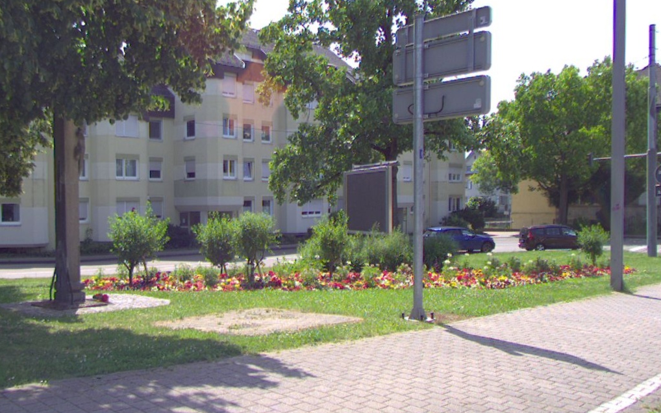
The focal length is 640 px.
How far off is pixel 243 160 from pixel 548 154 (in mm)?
25634

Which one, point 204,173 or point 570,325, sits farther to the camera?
point 204,173

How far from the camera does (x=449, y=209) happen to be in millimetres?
60171

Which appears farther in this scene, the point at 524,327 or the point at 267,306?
the point at 267,306

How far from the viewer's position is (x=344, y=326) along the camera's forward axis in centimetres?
775

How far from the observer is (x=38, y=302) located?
32.6 ft

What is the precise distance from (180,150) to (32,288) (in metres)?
32.1

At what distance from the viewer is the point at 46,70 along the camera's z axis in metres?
6.81

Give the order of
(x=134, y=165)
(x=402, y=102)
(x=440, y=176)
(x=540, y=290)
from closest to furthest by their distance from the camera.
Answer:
(x=402, y=102)
(x=540, y=290)
(x=134, y=165)
(x=440, y=176)

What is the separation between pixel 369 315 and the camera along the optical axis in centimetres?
888

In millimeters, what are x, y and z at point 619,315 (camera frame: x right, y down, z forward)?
(4230, 1587, 10518)

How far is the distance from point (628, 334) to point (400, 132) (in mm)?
15913

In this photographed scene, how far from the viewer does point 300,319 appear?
27.8 feet

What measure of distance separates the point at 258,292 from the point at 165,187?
33.6 metres

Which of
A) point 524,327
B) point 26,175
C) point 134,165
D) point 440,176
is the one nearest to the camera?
point 524,327

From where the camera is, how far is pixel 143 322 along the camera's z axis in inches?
318

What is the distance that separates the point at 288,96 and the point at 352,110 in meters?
8.48

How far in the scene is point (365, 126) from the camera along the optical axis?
23815 millimetres

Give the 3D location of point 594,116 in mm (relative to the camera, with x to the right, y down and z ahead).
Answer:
(19568, -6532, 53555)

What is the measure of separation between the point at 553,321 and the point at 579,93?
4801 cm

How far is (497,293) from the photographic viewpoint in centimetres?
1285

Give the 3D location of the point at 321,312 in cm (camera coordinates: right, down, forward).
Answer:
(-14, 145, 923)

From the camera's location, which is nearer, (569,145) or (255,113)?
(255,113)
